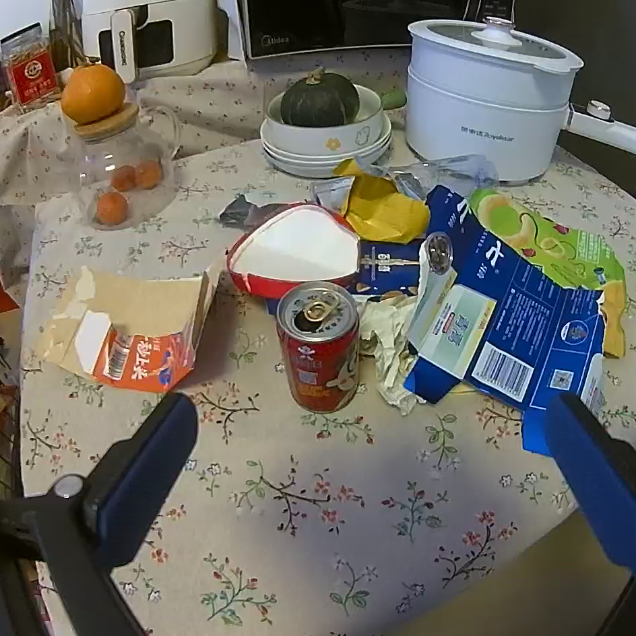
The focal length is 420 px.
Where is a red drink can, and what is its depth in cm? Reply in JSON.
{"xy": [319, 355], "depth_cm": 23.7}
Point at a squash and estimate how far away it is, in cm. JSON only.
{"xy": [324, 122], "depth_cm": 46.5}
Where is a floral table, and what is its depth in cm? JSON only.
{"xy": [321, 530], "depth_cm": 22.4}
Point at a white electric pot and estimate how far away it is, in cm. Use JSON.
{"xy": [489, 99], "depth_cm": 42.5}
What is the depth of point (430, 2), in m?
0.540
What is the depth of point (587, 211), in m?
0.486
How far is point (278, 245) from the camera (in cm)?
37.0
